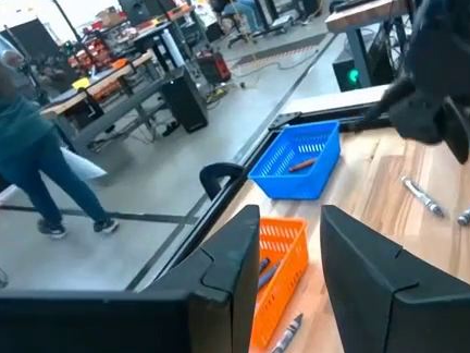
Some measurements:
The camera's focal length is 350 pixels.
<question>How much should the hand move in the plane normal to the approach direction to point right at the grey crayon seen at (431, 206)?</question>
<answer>7.8 inches right, then 5.6 inches down.</answer>
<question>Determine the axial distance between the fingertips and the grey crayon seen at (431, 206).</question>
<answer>11.4 inches.</answer>
